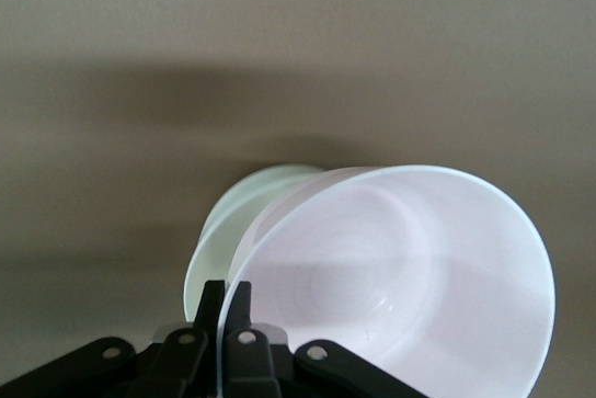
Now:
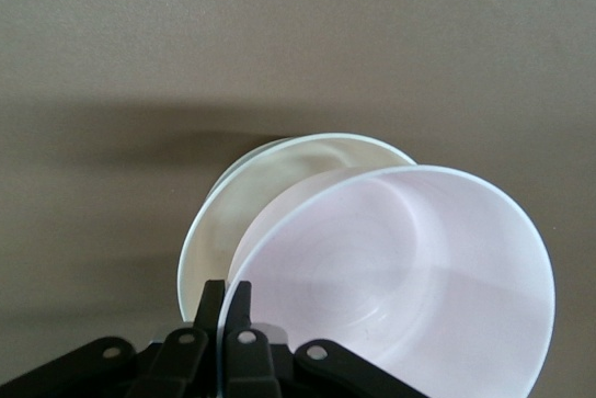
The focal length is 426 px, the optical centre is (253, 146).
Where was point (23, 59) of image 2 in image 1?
[48, 98]
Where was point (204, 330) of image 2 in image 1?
on the gripper
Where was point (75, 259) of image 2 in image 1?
[91, 266]
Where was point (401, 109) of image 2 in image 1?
[381, 138]
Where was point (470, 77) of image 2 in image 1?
[444, 111]
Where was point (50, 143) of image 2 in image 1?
[71, 169]
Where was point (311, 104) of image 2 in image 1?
[301, 135]
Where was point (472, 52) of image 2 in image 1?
[447, 89]
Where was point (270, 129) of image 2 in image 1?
[263, 157]
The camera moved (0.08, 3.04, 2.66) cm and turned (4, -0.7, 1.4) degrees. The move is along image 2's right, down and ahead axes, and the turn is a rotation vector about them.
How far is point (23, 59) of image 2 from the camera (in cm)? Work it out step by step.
In image 1: (48, 98)
Lens distortion: small
With the camera's turn undone = (48, 98) rotated by (-4, 0.7, -1.4) degrees = (55, 133)
Shift in y = 133 − 59 = 74 px
Pixels from centre = 133 − 146 = -13 px
Depth = (focal length × move down − pixels from centre × move ahead) ÷ shift = (426 × 3.04 − (-13) × 2.66) ÷ 74 = (1295.04 − (-34.58)) ÷ 74 = 1329.62 ÷ 74 = 18.0 cm
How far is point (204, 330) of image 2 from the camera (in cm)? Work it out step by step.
In image 1: it moves with the camera, so can't triangulate
Estimated depth ≈ 12.5 cm
